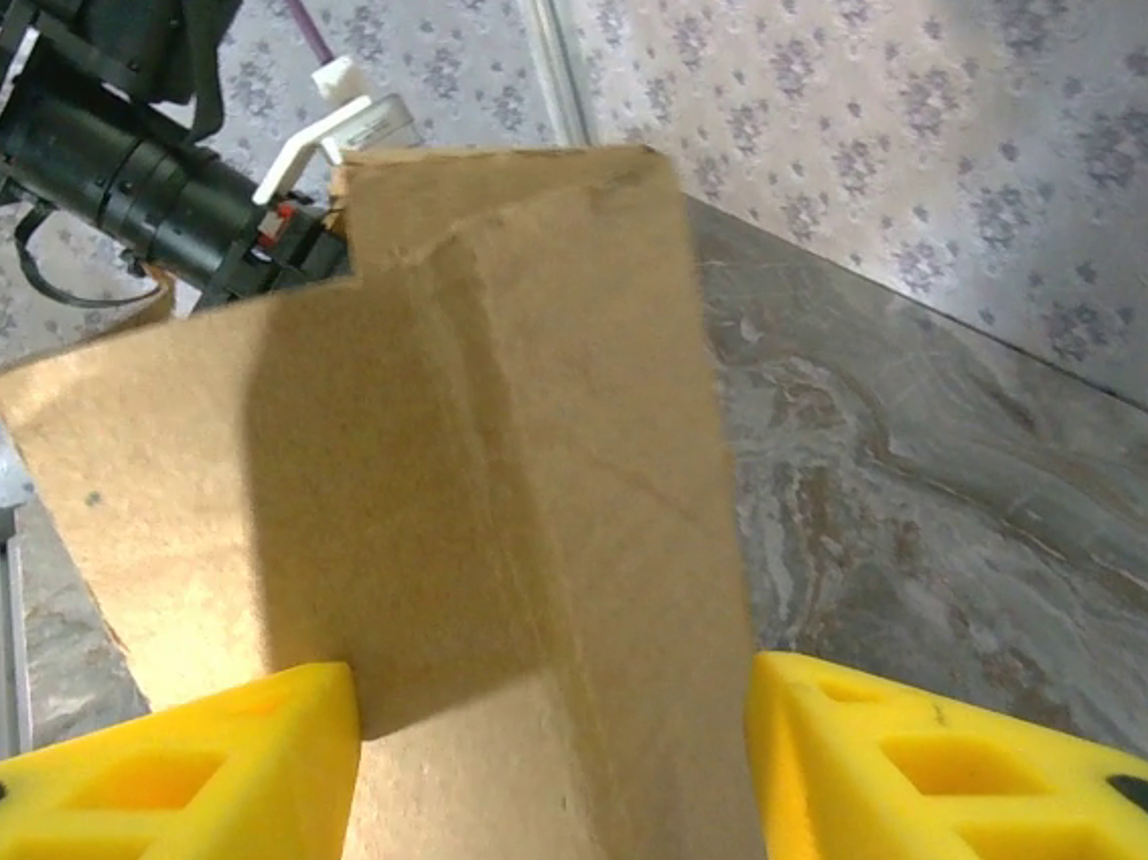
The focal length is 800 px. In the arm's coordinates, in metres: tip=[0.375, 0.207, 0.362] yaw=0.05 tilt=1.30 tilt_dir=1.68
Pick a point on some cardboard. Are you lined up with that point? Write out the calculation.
Cardboard: pixel (441, 471)
Spot straight below the gripper: (553, 696)
Gap right in the picture ≈ -0.005 m
Gap up in the picture ≈ 0.012 m
Picture right, in the arm's axes = (cos(yaw), sin(yaw)) = (cos(0.05), sin(0.05)) = (0.999, 0.050)
Picture up, in the arm's axes = (-sin(yaw), cos(yaw)) = (-0.050, 0.999)
Move = gap right · picture right + gap up · picture up = -0.005 · (0.999, 0.050) + 0.012 · (-0.050, 0.999) = (-0.006, 0.012) m
Goal = tip + move = (0.375, 0.207) + (-0.006, 0.012) = (0.369, 0.219) m
Length of the move = √((-0.006)² + 0.012²) = 0.013 m
Lined up (within 0.02 m)? 0.013 < 0.02, so yes
